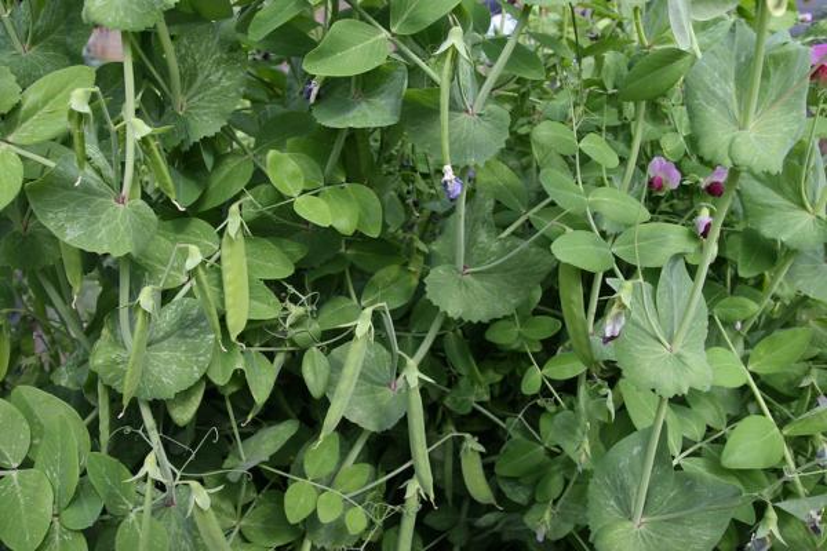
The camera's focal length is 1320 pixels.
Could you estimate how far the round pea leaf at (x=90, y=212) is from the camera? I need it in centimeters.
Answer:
71.2 cm
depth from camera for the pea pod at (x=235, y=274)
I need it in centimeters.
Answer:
71.8 cm
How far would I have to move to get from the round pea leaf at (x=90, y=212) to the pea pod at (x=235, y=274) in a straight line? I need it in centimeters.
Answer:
8.5 cm
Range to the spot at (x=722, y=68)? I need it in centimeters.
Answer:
69.8 cm
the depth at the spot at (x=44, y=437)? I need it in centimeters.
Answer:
74.2 cm
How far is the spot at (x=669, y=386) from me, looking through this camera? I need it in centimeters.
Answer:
70.1 cm
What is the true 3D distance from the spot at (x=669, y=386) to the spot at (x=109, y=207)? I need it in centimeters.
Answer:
31.6 cm
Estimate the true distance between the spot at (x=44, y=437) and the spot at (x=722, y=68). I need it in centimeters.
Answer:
42.5 cm
